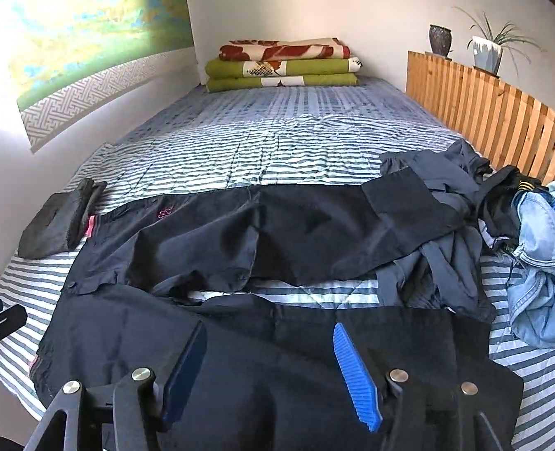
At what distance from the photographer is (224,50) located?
4.145ft

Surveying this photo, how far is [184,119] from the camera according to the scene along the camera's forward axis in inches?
39.84

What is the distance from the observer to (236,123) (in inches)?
32.48

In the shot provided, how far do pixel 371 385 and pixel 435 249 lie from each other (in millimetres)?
264

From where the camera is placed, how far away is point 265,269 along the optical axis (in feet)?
1.05

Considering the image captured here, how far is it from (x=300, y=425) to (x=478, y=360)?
206 millimetres

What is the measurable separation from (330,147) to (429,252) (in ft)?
1.27

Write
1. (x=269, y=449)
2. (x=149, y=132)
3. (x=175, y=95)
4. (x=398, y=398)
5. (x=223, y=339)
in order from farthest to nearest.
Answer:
(x=175, y=95)
(x=149, y=132)
(x=223, y=339)
(x=269, y=449)
(x=398, y=398)

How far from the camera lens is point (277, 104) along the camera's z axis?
101.9 cm

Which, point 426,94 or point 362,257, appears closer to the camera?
point 362,257

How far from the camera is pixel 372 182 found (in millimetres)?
433

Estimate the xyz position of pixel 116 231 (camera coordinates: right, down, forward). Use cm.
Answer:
(-30.8, 0.1, 42.2)

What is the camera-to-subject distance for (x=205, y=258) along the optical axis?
344 mm

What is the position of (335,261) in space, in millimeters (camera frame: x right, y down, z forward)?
(75, 45, 320)

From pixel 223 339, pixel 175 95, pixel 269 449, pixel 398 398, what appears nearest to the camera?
pixel 398 398

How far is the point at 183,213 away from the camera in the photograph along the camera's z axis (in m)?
0.42

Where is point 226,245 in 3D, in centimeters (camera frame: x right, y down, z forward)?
(-7.1, 2.8, 35.3)

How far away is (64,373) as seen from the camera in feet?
0.67

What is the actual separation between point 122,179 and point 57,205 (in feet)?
0.65

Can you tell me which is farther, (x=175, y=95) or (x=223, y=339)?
(x=175, y=95)

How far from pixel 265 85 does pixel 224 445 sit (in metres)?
1.60

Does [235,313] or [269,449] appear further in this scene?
[235,313]

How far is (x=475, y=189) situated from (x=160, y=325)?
52.6 cm
